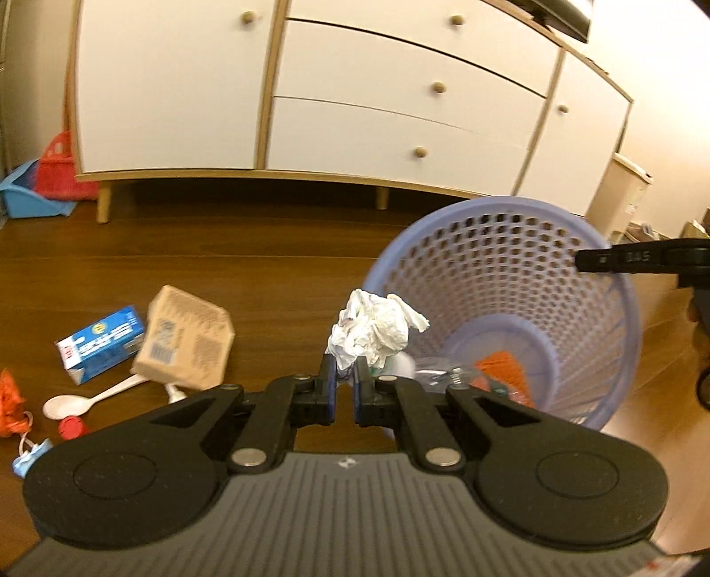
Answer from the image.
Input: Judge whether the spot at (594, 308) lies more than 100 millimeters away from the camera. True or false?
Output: true
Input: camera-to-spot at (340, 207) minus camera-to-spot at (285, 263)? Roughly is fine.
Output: 216 millimeters
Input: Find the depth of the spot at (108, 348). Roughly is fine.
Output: 315 millimeters
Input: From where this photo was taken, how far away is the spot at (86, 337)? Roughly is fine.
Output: 308 millimeters
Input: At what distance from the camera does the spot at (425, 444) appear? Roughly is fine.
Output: 63 millimeters
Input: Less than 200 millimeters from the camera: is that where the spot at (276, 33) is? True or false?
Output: false
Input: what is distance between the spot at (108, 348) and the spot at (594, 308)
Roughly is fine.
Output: 515 millimeters
